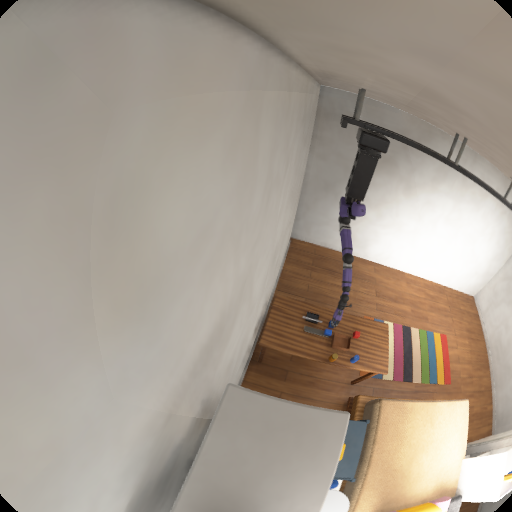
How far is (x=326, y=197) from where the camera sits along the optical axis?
3.12 metres

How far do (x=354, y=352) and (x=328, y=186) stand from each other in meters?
2.36

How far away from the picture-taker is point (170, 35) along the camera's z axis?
0.11m

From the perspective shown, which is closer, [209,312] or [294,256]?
[209,312]

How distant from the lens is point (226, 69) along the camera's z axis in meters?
0.22

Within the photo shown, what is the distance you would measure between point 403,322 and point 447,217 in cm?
191.6

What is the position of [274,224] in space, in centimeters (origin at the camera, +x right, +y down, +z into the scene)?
(10.4, -17.7, 117.5)

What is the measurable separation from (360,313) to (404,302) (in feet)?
3.38

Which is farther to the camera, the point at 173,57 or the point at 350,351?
the point at 350,351

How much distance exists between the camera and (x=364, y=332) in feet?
6.20

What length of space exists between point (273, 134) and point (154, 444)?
2.915 feet

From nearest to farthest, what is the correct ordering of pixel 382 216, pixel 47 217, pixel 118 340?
1. pixel 47 217
2. pixel 118 340
3. pixel 382 216

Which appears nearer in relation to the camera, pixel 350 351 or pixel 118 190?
pixel 118 190

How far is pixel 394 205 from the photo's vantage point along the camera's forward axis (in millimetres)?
2758

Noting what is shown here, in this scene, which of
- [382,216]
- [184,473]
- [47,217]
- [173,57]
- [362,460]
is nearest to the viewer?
[47,217]

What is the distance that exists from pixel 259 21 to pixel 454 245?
4436mm

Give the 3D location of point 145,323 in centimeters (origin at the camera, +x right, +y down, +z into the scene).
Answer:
(-14.0, 8.6, 23.3)

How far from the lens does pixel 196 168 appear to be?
0.836 feet

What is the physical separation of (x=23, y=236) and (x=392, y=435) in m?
2.48

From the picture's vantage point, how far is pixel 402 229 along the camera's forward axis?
2.96 m

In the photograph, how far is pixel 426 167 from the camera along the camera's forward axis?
214.3cm

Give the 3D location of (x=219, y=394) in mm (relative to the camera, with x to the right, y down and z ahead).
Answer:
(-202, 767, 982)

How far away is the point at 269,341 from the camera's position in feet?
5.94
